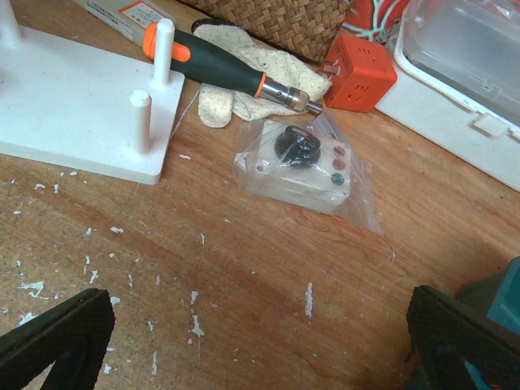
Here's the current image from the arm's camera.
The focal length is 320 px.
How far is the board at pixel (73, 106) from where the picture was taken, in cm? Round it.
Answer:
25 cm.
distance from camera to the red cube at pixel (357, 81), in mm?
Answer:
338 mm.
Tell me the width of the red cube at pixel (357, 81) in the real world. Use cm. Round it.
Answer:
9 cm.
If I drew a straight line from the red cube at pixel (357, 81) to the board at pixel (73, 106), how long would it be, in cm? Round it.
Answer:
27 cm.
